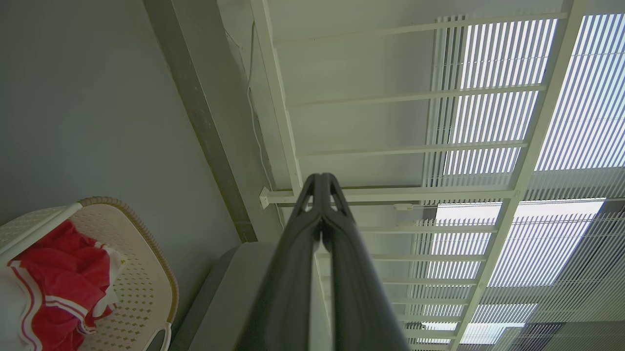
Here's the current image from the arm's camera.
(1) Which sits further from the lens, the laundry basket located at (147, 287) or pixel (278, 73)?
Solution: Pixel (278, 73).
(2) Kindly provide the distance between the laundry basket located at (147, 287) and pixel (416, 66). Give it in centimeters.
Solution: About 100.7 cm.
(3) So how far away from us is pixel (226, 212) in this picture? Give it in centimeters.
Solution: About 85.4 cm.
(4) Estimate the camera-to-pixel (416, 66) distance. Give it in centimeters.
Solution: About 86.3 cm.
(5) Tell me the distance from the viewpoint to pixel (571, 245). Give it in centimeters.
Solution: About 108.1 cm.
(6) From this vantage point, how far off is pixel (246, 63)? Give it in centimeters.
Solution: About 87.1 cm.
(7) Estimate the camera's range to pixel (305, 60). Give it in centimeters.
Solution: About 90.8 cm.
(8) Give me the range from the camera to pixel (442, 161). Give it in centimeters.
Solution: About 90.0 cm.
